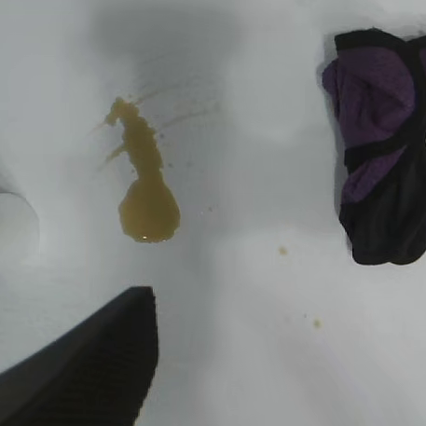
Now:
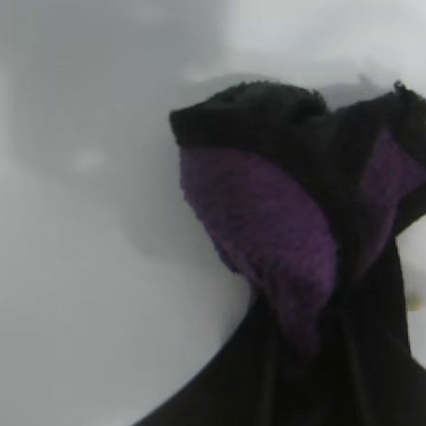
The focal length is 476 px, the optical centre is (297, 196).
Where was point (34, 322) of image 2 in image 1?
[133, 283]
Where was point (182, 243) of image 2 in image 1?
[188, 242]
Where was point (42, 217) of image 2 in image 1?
[132, 237]
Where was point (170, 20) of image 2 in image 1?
[173, 150]
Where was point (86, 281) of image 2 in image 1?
[152, 263]
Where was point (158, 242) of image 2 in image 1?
[178, 243]
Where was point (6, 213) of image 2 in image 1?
[118, 237]
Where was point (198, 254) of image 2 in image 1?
[195, 247]
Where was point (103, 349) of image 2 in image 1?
[161, 292]
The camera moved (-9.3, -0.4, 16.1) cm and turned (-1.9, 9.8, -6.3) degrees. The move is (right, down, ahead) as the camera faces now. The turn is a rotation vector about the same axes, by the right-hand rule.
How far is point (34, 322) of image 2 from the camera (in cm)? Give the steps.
Match in image 1: (133, 283)
Lens distortion: small
Corrected for the turn = (133, 283) rotated by (1.9, -9.8, 6.3) degrees = (28, 249)
Parallax in y = 249 - 322 = -73 px
Pixels from centre = 249 - 196 = 53 px
Depth = (focal length · move down - pixels from centre · move ahead) / parallax = (476 · (-0.4) - 53 · 16.1) / (-73) = (-190.4 - 853.3) / (-73) = -1043.7 / (-73) = 14.3 cm
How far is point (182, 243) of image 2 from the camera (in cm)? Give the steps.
Match in image 1: (188, 242)
Lens distortion: small
Corrected for the turn = (188, 242) rotated by (1.9, -9.8, 6.3) degrees = (95, 211)
Parallax in x = 95 - 182 = -87 px
Pixels from centre = 95 - 297 = -202 px
Depth = (focal length · move right - pixels from centre · move ahead) / parallax = (476 · (-9.3) - (-202) · 16.1) / (-87) = (-4426.8 - (-3252.2)) / (-87) = -1174.6 / (-87) = 13.5 cm
